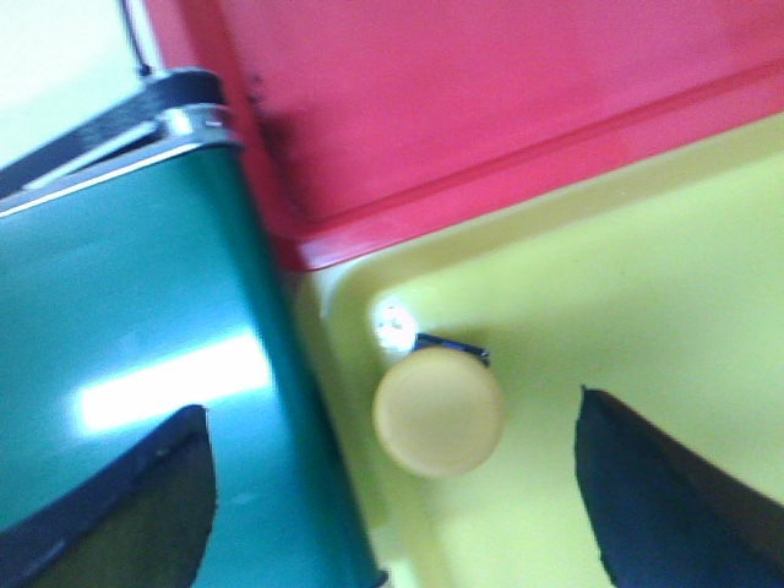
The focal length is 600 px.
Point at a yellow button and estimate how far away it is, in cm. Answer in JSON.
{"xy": [437, 413], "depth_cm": 17.4}
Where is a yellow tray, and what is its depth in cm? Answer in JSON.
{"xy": [637, 282], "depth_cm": 24.5}
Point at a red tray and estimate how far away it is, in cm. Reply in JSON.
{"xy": [490, 99], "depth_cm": 25.0}
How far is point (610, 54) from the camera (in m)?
0.247
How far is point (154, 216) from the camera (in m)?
0.188
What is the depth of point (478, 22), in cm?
25.3
